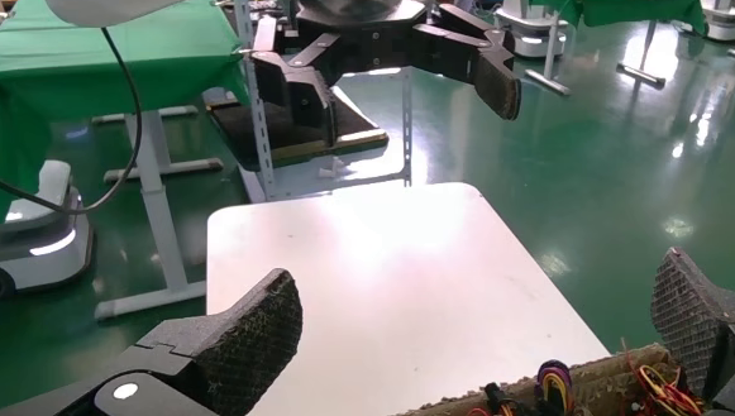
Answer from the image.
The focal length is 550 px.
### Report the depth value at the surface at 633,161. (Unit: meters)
2.577 m.

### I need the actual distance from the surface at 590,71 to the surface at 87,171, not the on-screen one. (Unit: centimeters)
Best guess: 308.3 cm.

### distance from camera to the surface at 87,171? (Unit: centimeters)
Looks like 282.2 cm.

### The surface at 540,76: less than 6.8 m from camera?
yes

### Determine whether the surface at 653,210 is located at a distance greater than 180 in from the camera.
no

